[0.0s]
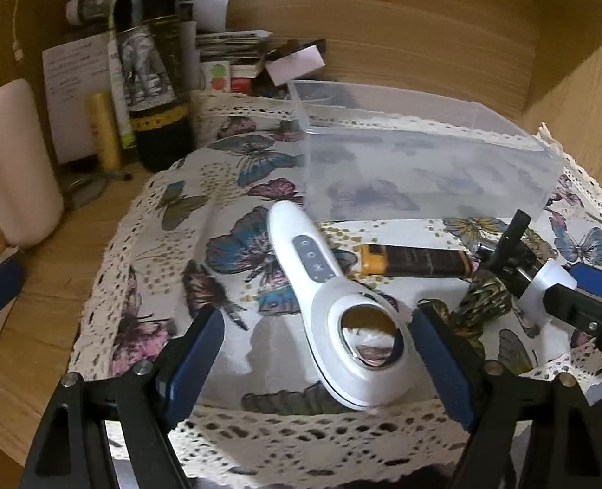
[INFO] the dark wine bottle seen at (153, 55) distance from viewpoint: 19 centimetres.
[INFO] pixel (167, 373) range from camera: 7 centimetres.
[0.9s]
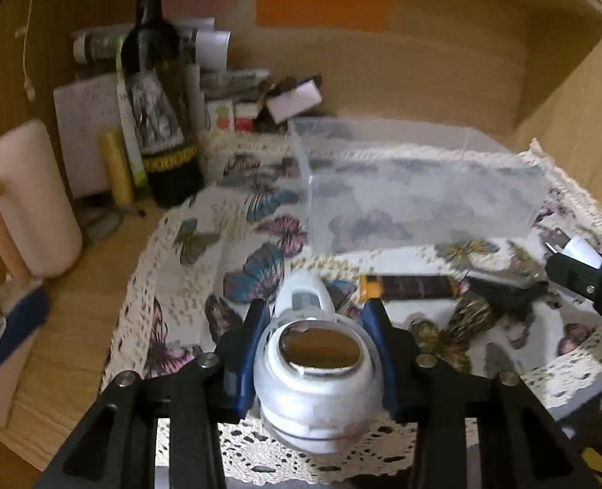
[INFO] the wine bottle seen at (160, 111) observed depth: 24 centimetres.
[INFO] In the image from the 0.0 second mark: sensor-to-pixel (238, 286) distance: 16 centimetres.
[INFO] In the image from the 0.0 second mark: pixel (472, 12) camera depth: 29 centimetres.
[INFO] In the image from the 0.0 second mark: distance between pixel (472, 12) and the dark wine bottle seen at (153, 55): 48 centimetres.
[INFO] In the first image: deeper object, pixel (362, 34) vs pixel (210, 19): Pixel (362, 34).
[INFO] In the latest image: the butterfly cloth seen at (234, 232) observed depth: 26 centimetres.
